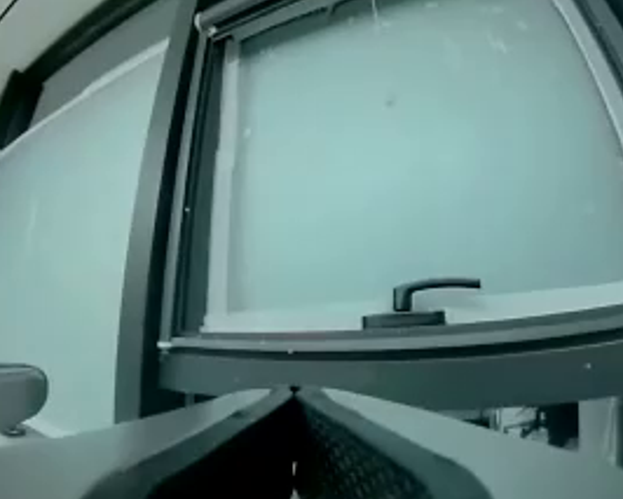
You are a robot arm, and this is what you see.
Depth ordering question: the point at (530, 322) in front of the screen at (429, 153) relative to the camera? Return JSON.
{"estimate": true}
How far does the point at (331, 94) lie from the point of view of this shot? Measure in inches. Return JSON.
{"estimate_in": 26.3}
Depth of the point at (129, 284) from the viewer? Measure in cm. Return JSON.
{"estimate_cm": 61.5}
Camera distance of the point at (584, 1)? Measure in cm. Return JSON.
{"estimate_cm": 41.5}
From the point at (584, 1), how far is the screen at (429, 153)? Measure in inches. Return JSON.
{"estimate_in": 14.9}
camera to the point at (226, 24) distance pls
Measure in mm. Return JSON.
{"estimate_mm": 751}
